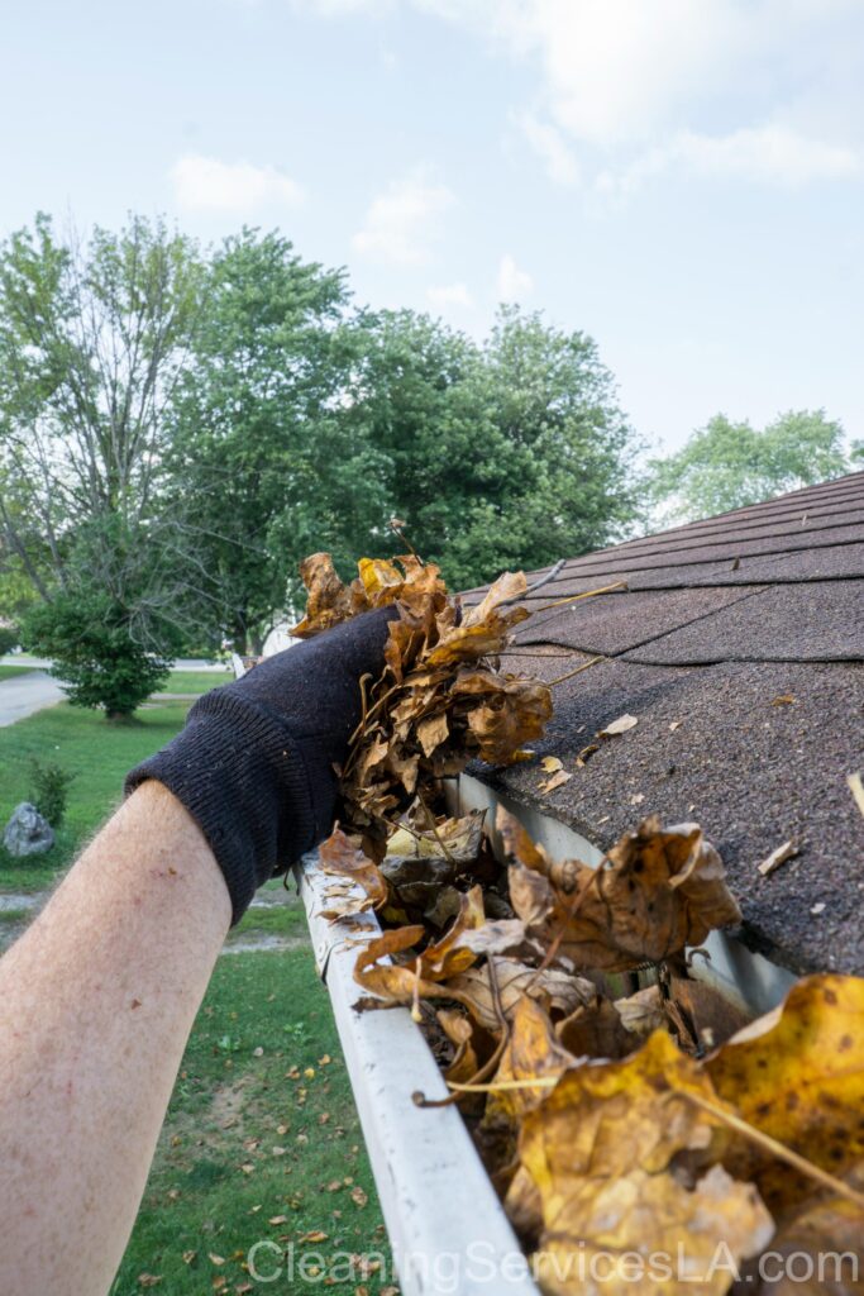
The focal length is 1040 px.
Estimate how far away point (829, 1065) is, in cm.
44.2
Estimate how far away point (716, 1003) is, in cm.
59.7
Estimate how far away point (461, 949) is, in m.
0.609
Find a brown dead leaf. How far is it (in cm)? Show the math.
Location: (624, 896)
Edges: (511, 896), (730, 896)
Span in pixels = 730 − 511 = 219 px
True span ≈ 11.8 cm
Distance from the camera = focal length × true span ÷ span in pixels = 1040 × 11.8 ÷ 219 = 56.0 cm
